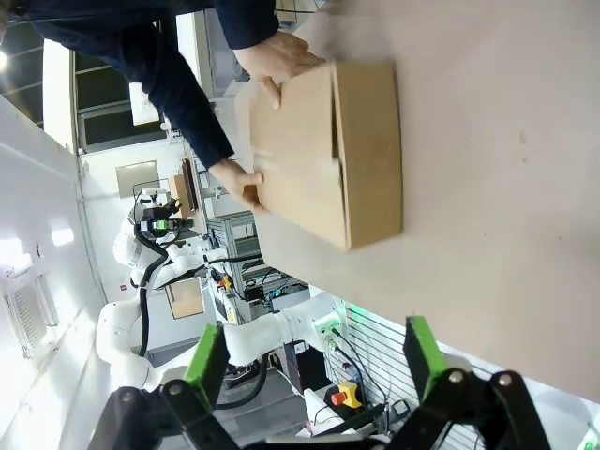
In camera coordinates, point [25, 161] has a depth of 2682 mm.
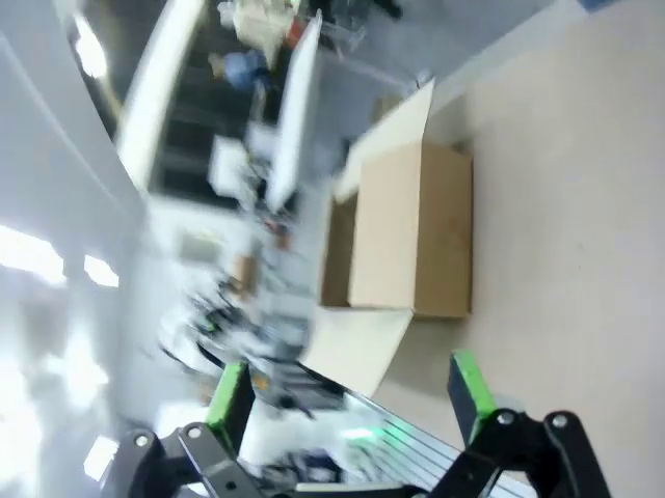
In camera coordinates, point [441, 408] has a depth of 541 mm.
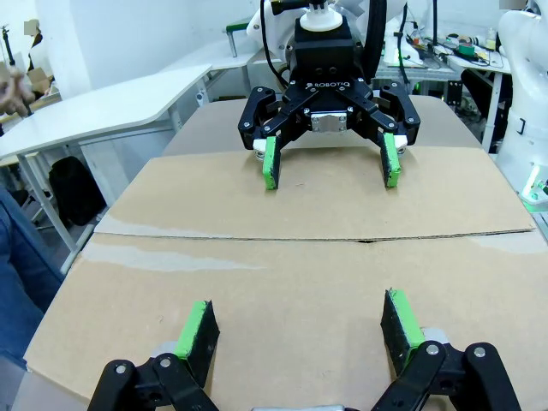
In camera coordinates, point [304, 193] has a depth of 226 mm.
